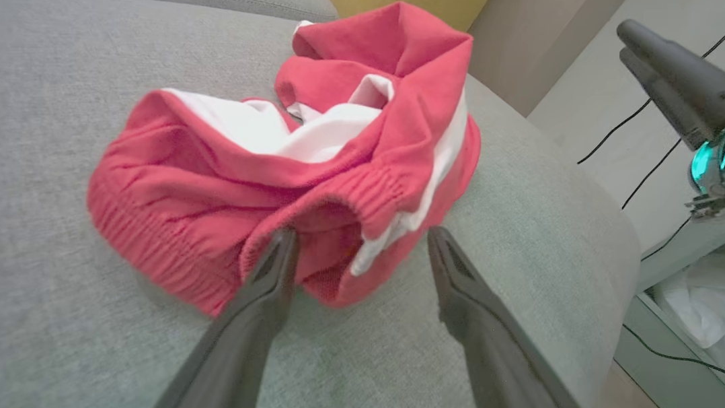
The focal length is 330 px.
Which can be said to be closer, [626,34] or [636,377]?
[626,34]

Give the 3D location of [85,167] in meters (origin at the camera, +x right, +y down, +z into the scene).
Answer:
(-0.120, -0.016, 0.138)

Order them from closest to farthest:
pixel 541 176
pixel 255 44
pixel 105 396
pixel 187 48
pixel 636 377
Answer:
pixel 105 396
pixel 187 48
pixel 255 44
pixel 541 176
pixel 636 377

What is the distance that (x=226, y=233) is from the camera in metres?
0.116

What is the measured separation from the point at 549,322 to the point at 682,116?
151mm

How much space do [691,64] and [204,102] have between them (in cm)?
23.5

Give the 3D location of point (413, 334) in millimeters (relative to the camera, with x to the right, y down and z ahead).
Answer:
(25, 65, 161)

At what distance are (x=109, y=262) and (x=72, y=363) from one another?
0.036 metres

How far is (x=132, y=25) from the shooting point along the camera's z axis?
0.227 m

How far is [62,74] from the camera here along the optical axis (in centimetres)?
16.9

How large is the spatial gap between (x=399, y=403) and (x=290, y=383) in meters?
0.049

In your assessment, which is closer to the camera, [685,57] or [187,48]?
[685,57]

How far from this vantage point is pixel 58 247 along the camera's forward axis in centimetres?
11.4

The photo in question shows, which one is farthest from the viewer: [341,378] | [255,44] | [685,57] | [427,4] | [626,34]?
[427,4]

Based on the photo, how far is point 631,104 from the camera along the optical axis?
0.866 metres

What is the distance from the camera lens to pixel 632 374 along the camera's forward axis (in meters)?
0.806

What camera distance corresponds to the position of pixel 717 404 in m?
0.690

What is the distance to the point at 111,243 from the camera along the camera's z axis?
111 millimetres

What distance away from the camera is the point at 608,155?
36.34 inches

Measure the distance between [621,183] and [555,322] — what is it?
3.012 feet

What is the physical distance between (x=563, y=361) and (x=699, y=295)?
34.39 inches

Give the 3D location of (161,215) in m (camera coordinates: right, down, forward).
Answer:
(-0.069, 0.004, 0.111)
